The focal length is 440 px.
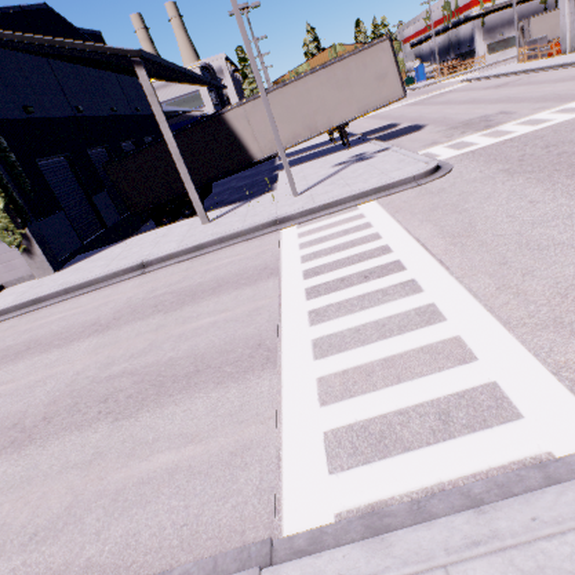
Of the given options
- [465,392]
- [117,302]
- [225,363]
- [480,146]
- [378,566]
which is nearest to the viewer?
[378,566]

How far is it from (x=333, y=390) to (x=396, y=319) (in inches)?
65.7

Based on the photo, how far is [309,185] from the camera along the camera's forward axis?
678 inches

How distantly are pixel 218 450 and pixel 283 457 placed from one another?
0.85 m

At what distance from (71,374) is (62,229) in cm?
1213

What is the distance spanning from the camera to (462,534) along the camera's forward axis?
8.79 ft

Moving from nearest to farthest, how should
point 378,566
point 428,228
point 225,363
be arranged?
point 378,566
point 225,363
point 428,228

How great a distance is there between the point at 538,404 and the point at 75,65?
28440 millimetres

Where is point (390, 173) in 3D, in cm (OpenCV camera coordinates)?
(344, -366, 1453)

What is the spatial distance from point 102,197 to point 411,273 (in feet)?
64.6

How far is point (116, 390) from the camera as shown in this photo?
7.06 m

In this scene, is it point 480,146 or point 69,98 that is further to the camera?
point 69,98

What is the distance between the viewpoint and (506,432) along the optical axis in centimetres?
367

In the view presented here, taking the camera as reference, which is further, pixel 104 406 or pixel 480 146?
pixel 480 146

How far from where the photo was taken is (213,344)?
748 centimetres

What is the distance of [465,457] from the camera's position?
3.58 metres

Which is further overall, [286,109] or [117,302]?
[286,109]

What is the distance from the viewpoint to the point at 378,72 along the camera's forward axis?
22137 millimetres

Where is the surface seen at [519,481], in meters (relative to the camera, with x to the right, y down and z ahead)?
(1.79, 1.50, 3.11)

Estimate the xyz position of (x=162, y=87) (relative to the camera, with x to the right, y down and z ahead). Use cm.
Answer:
(-1519, -2451, 5968)

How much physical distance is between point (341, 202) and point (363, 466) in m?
10.5

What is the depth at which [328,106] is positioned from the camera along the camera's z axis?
22689 millimetres

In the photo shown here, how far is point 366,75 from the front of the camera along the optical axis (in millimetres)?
22186
